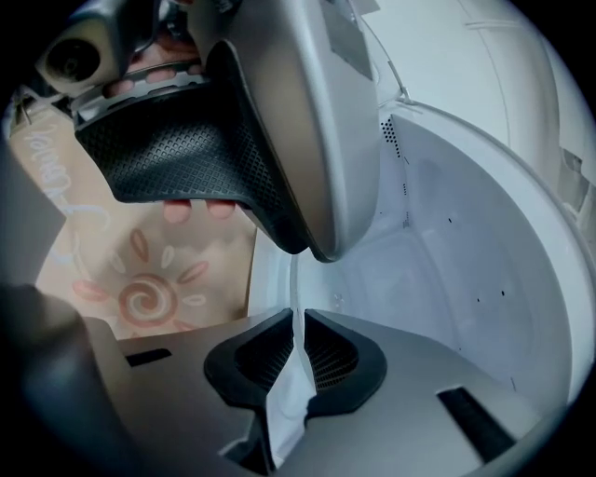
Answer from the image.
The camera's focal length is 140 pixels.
Q1. Depth estimate for the surface at [410, 239], please.
1: 268 mm
2: 531 mm
3: 1050 mm
A1. 1

Q2. Estimate how far the surface at [318, 313] lies from the surface at [290, 245] in the physical scene.
1: 48 mm
2: 27 mm
A2. 1

Q3. The surface at [290, 245] or the surface at [426, 214]: which one is farther away from the camera?
1: the surface at [290, 245]
2: the surface at [426, 214]
A3. 2

Q4. What depth would a depth sensor at the camera report for the surface at [220, 274]?
1: 62 mm
2: 30 mm
3: 129 mm
A4. 3

